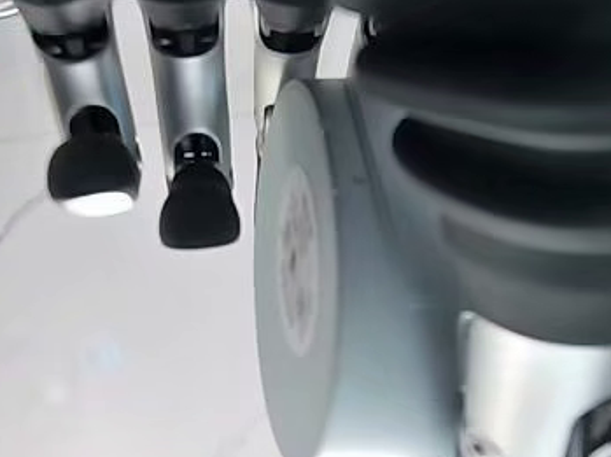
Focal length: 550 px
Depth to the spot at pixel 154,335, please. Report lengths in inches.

approx. 29.4 inches

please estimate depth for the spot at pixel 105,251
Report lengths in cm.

approx. 73.8 centimeters

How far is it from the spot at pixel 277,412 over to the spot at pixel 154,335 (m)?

approx. 0.678 meters

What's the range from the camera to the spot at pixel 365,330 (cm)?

approx. 8.3 centimeters

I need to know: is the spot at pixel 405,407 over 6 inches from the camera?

no

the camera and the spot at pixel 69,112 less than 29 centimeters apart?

yes

